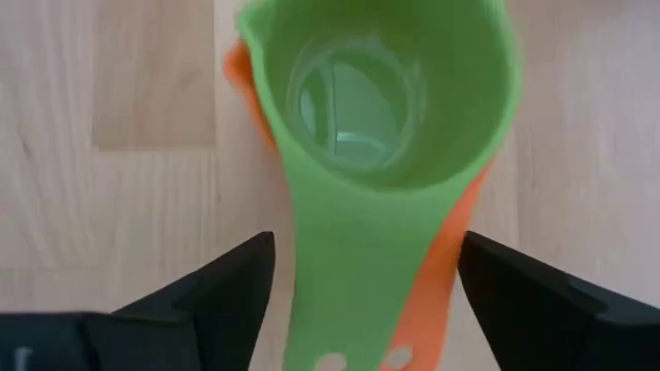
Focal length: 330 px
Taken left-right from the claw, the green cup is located 12 millimeters to the right.
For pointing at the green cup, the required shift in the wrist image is up.
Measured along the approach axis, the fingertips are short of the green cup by 49 millimeters.
